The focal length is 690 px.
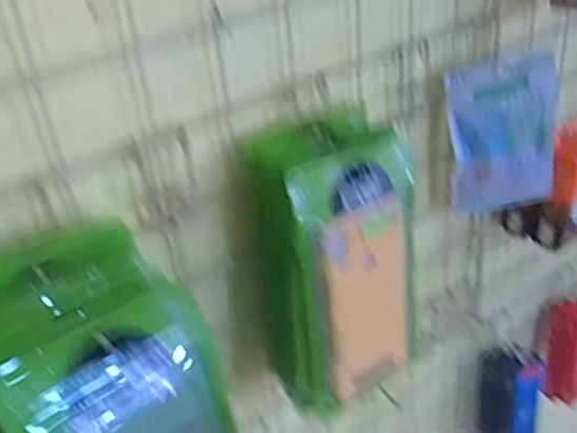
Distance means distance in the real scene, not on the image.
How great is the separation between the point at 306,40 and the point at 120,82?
138 mm

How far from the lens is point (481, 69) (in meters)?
0.607

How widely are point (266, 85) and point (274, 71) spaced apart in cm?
1.1

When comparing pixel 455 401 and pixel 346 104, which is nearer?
pixel 346 104

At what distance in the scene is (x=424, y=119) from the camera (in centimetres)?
60.3

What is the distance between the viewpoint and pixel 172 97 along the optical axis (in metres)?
0.447

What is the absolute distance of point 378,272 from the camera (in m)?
0.523

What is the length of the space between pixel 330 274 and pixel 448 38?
23.8 cm

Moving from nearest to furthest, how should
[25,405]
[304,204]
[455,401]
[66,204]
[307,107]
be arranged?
[25,405] < [66,204] < [304,204] < [307,107] < [455,401]

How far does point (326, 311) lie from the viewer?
19.94 inches

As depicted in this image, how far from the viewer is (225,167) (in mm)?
497

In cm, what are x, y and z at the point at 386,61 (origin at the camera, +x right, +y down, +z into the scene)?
(7.9, -12.3, 55.6)

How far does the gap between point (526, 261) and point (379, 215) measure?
41.9cm

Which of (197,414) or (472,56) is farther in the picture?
(472,56)

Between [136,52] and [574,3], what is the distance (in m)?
0.404

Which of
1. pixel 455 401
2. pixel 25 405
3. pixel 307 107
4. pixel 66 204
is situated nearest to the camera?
pixel 25 405

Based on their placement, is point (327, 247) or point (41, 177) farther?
point (327, 247)

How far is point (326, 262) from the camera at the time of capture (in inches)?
19.36

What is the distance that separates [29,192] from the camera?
41.6 cm

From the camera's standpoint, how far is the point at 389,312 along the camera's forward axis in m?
0.546

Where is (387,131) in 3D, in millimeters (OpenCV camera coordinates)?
(75, -63, 516)

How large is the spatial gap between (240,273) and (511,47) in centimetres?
35.5

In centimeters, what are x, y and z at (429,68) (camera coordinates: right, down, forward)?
(11.9, -12.4, 58.5)
